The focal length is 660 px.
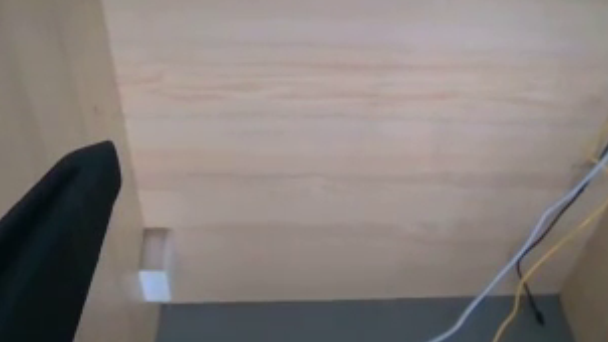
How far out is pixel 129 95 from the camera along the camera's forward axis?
807 mm

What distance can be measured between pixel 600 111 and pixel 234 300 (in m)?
0.640

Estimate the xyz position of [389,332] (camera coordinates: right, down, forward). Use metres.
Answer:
(0.140, 0.273, 1.099)

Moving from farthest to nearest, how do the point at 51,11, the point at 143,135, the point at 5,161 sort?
the point at 143,135, the point at 51,11, the point at 5,161

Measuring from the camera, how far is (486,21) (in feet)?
2.531

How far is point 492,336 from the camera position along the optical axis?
110.8cm

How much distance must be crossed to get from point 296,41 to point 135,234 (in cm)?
35.9

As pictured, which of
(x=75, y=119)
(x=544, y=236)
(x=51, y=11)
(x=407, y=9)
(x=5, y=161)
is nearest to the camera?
(x=5, y=161)

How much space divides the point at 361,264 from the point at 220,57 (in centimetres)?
45.8

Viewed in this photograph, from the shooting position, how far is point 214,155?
888 millimetres

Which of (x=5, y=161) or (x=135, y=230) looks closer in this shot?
(x=5, y=161)

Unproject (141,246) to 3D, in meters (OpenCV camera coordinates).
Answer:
(-0.231, 0.111, 0.957)

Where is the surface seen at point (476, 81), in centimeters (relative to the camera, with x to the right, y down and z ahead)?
(21.3, -10.9, 83.3)

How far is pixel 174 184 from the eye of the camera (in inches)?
36.20

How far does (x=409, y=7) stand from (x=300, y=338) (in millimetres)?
579

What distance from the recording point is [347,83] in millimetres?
821

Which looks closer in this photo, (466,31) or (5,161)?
(5,161)

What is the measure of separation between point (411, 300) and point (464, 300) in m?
0.093

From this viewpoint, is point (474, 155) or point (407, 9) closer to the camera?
point (407, 9)

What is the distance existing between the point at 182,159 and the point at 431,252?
1.428ft

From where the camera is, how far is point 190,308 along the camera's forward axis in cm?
110.1

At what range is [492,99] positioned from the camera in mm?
854

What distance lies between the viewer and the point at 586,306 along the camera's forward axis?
3.520 ft
